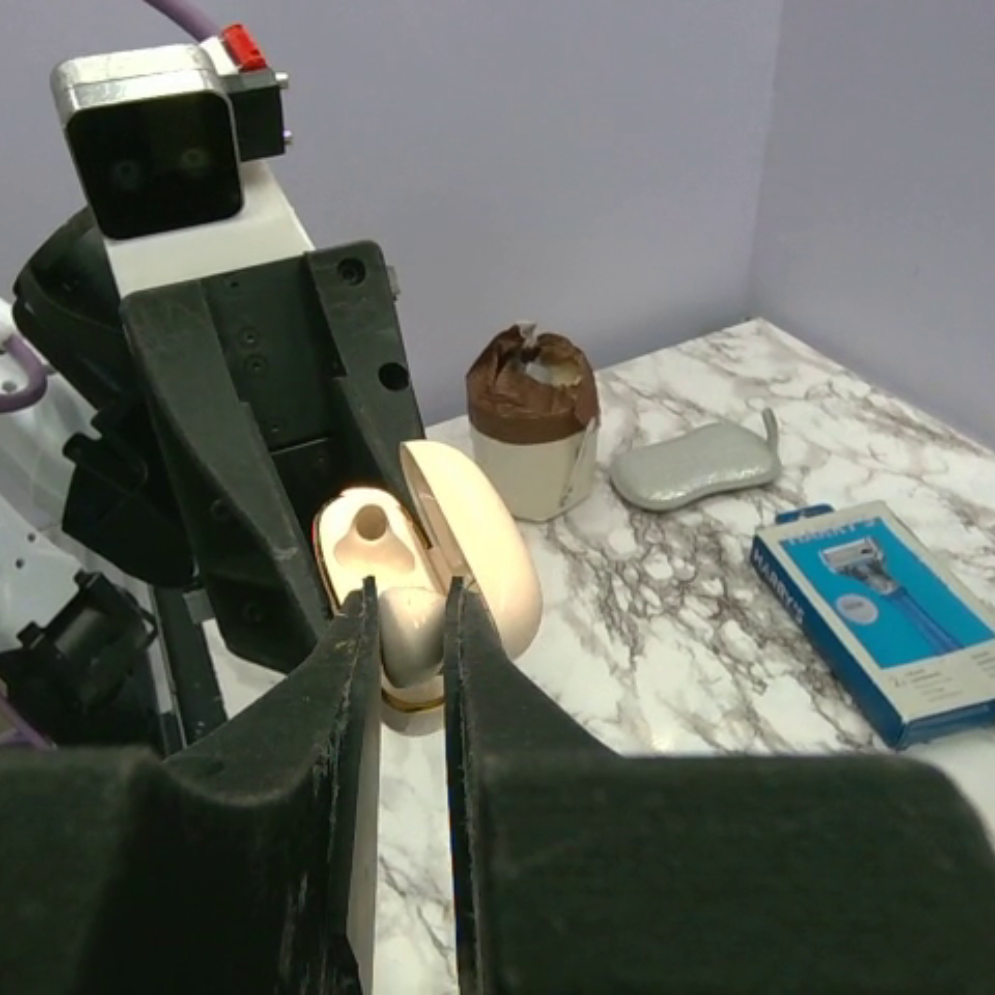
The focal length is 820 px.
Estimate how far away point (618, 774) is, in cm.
3.4
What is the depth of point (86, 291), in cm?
26.8
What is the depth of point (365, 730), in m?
0.10
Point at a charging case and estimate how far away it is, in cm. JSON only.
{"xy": [367, 537], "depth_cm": 17.9}
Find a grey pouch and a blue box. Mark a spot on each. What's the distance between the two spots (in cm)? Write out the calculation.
Grey pouch: pixel (722, 457), depth ≈ 74.4 cm
Blue box: pixel (925, 658), depth ≈ 54.2 cm
Offset across the image ≈ 16.2 cm
Depth offset = 74.4 − 54.2 = 20.2 cm
Total distance = √(offset across the image² + depth offset²) = √(16.2² + 20.2²) = 25.9 cm
